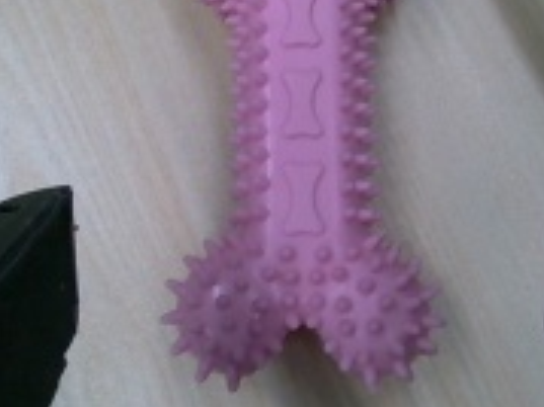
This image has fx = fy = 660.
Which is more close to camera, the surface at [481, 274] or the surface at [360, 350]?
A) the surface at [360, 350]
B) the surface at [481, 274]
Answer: A) the surface at [360, 350]
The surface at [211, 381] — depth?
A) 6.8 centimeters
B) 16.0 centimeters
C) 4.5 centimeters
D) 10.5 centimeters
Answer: B) 16.0 centimeters
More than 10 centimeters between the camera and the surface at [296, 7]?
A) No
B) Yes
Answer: B) Yes
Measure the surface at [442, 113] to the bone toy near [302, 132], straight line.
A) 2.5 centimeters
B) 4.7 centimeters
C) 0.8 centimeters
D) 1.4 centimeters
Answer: B) 4.7 centimeters
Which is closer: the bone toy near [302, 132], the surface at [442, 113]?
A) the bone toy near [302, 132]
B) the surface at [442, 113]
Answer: A) the bone toy near [302, 132]
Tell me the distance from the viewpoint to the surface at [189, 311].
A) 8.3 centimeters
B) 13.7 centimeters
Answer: B) 13.7 centimeters
